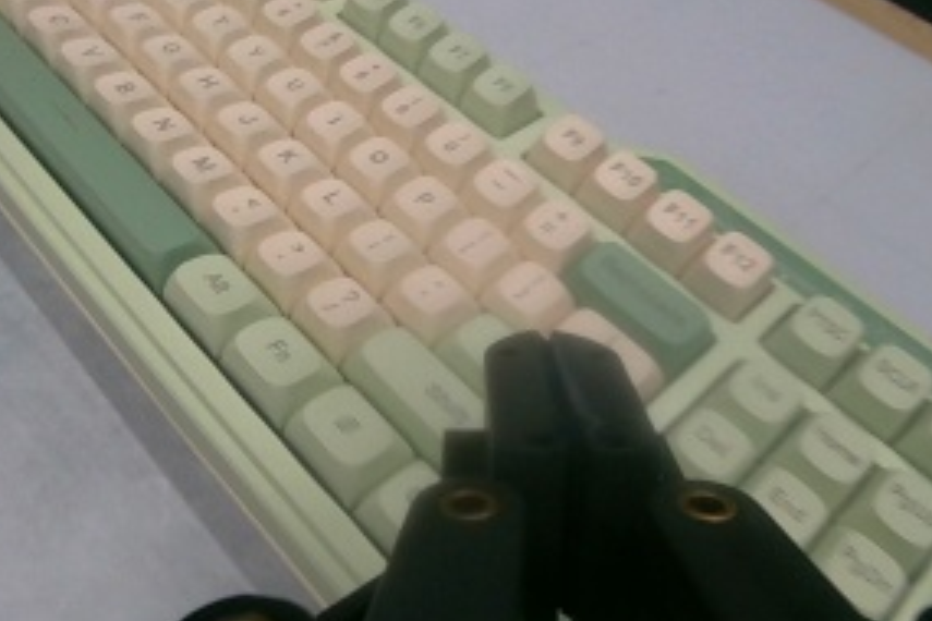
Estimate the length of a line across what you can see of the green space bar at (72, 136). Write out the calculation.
Real size ~ 1.7 cm
Opposite edges: (46, 161), (94, 117)
Apparent size = sqrt((94 - 46)**2 + (161 - 117)**2) = 65 px
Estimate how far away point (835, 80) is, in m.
0.322
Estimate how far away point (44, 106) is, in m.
0.185
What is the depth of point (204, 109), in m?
0.194
